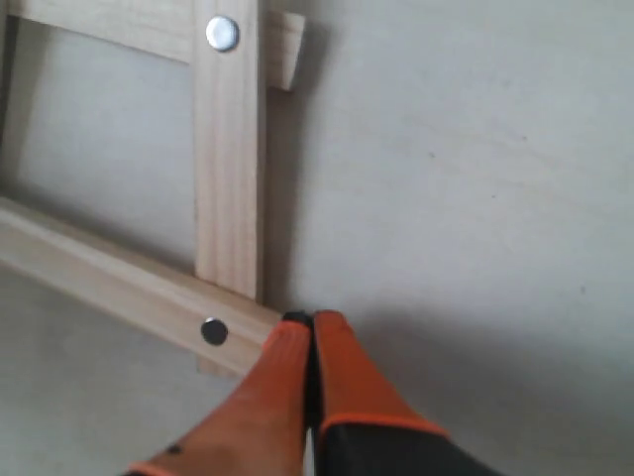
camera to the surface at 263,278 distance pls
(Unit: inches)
5.5 inches.
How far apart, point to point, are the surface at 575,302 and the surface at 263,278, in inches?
3.2 inches.
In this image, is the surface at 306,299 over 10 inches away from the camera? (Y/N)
N.
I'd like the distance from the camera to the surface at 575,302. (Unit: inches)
4.9 inches.
